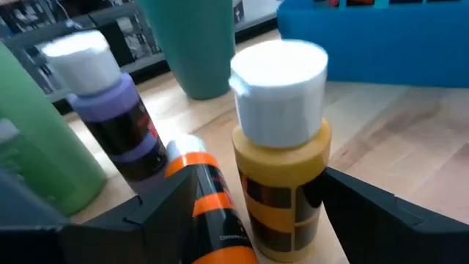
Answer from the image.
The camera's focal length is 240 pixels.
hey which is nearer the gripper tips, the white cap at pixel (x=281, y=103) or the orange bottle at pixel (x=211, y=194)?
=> the orange bottle
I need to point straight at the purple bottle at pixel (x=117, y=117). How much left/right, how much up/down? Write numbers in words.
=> left seven centimetres, up two centimetres
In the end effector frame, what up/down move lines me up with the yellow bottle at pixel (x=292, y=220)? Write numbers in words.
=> down one centimetre
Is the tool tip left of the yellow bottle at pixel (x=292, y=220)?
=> yes
